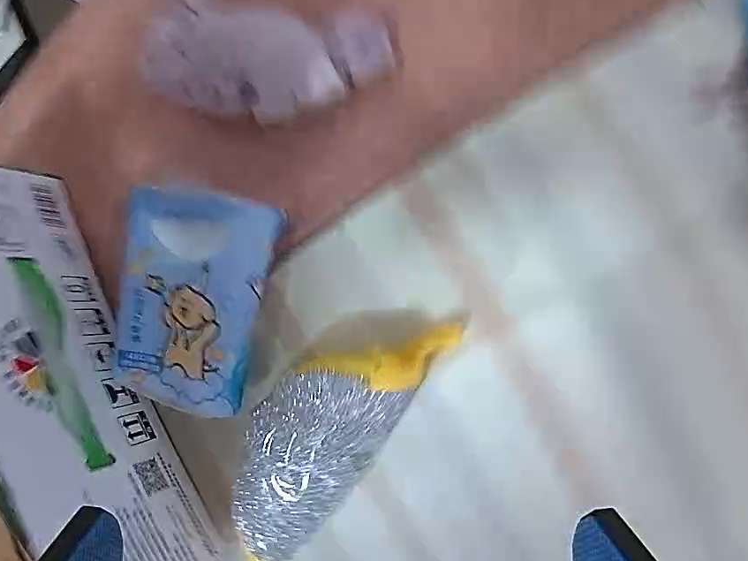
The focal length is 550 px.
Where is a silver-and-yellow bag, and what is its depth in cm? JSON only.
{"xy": [323, 437], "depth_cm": 21.7}
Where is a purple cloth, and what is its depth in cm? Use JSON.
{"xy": [260, 56], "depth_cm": 20.6}
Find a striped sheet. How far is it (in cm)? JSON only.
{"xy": [658, 375], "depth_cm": 20.3}
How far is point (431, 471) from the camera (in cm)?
24.4
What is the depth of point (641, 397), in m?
0.207
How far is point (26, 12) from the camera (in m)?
0.731
